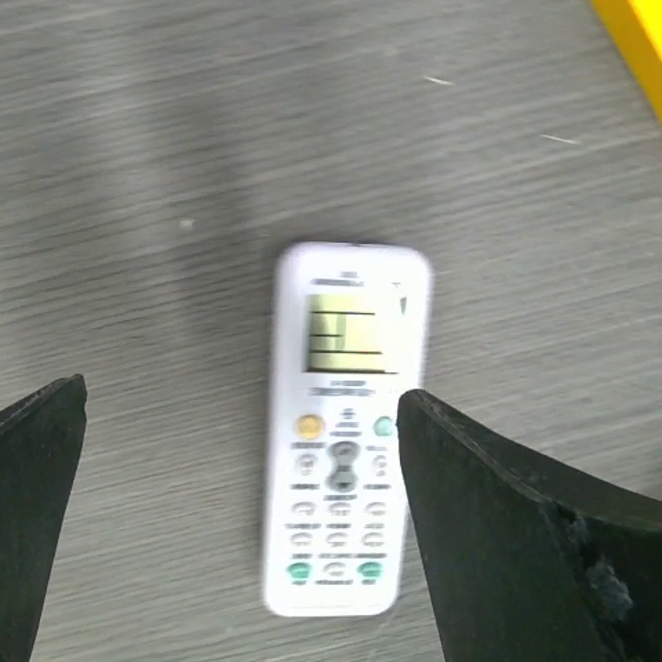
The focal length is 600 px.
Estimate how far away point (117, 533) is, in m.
0.224
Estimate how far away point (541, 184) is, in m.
0.208
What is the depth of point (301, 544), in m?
0.205
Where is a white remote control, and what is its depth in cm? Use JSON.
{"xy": [355, 288], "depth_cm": 18.9}
